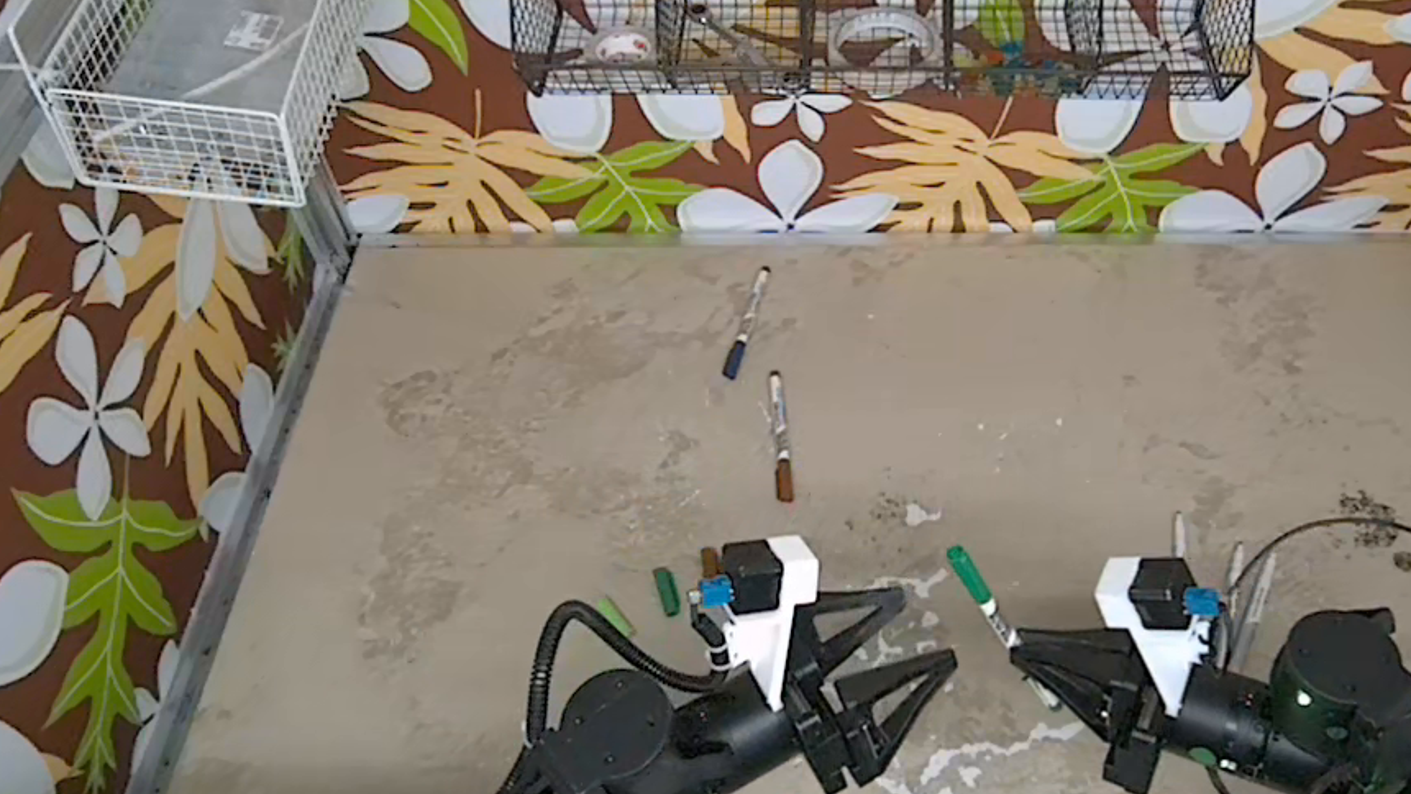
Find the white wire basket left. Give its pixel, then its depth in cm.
(199, 33), 87.2 cm
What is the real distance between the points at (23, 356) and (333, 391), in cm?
33.5
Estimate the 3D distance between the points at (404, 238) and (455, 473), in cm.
33.0
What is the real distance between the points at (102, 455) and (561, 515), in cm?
34.1
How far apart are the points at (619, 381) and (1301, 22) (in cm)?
69.5
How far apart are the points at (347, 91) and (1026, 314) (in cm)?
67.8
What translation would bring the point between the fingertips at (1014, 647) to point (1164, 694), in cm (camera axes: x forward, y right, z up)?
-7.8, 7.4, -0.8
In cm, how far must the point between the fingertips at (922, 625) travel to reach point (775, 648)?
11.0
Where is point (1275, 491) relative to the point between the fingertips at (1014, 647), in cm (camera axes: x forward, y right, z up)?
29.2, 26.7, 6.7
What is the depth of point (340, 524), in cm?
102.3
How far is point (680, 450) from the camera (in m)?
1.072
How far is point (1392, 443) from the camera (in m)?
1.076
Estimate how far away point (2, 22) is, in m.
0.768
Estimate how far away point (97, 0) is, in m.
0.816
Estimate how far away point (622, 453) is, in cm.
106.6
